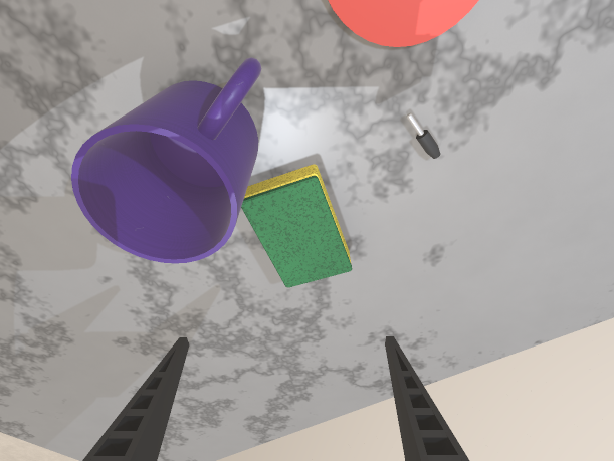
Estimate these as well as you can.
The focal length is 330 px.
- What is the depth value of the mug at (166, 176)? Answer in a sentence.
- Looking through the camera, the mug at (166, 176) is about 24.2 cm away.
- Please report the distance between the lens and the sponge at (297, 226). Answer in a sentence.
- The distance between the camera and the sponge at (297, 226) comes out to 25.1 cm.
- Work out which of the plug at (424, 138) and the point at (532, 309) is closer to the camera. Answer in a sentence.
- In the comparison between the plug at (424, 138) and the point at (532, 309), the closer to the camera is the plug at (424, 138).
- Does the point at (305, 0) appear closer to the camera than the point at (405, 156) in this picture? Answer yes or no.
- yes
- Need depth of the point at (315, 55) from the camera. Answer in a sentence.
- The range from the camera to the point at (315, 55) is 20.8 cm.
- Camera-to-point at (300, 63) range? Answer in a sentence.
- From where the picture was taken, the point at (300, 63) is about 21.0 cm away.
